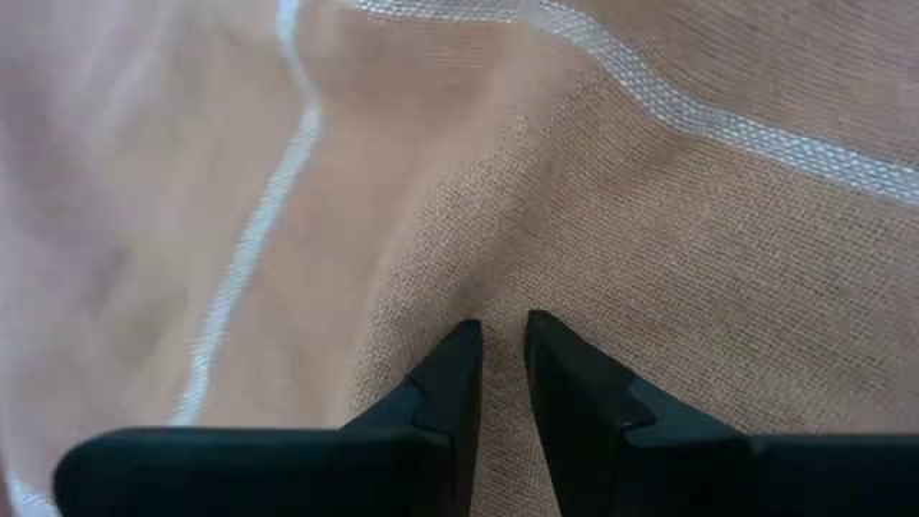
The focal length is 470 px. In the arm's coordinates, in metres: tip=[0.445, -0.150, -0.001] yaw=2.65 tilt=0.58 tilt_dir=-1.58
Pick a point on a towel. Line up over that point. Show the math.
Towel: at (500, 293)
Where the gripper would land: (506, 343)
Offset right in the picture: about 0.001 m
Offset up in the picture: about 0.012 m
Picture right, in the arm's axes = (cos(yaw), sin(yaw)) = (cos(2.65), sin(2.65)) = (-0.882, 0.472)
Picture up, in the arm's axes = (-sin(yaw), cos(yaw)) = (-0.472, -0.882)
Move = offset right * picture right + offset up * picture up = 0.001 * (-0.882, 0.472) + 0.012 * (-0.472, -0.882) = (-0.007, -0.010) m
New position = tip + move = (0.445, -0.150) + (-0.007, -0.010) = (0.438, -0.160) m
Length of the move = sqrt((-0.007)^2 + (-0.010)^2) = 0.012 m
Lined up before the move (within 0.02 m)? 0.012 < 0.02, so yes
